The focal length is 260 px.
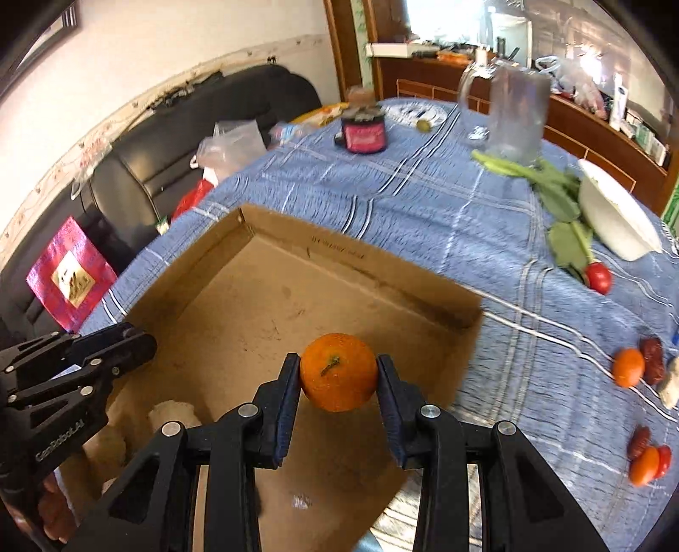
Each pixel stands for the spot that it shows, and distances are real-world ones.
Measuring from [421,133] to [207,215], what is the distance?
323 millimetres

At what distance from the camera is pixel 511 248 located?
173 millimetres

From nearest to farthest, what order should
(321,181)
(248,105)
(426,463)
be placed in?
(426,463), (321,181), (248,105)

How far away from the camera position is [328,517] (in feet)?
0.332

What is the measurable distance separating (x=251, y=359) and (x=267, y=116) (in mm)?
1099

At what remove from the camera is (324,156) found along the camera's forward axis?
299mm

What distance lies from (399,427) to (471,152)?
0.351 metres

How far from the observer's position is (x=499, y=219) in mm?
199

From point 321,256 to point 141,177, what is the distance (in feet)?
3.120

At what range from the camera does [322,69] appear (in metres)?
1.033

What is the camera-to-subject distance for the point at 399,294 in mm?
165

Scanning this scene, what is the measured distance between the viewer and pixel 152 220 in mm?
771

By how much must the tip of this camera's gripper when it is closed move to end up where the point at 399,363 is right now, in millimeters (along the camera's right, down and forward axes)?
(37, 6, 20)

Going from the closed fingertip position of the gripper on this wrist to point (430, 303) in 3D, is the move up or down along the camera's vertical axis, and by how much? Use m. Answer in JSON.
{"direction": "up", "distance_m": 0.030}

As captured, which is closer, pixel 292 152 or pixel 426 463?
pixel 426 463

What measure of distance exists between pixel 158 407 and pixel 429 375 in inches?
6.40

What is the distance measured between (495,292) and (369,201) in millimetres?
129

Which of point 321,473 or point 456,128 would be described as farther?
point 456,128

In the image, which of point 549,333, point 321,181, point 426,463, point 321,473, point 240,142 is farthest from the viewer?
point 240,142

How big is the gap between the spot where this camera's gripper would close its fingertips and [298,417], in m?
0.043

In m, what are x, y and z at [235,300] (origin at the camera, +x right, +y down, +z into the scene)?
(-0.078, 0.006, 0.192)

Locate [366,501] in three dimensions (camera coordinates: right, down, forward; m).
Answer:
(0.016, 0.110, 0.104)

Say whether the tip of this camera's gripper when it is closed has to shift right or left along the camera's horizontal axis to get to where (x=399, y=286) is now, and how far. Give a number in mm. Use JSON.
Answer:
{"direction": "right", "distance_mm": 38}

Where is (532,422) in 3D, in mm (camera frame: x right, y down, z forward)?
(121, 80, 111)

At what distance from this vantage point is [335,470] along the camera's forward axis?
117 millimetres

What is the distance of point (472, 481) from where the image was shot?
0.332ft

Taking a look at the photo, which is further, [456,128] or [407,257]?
[456,128]
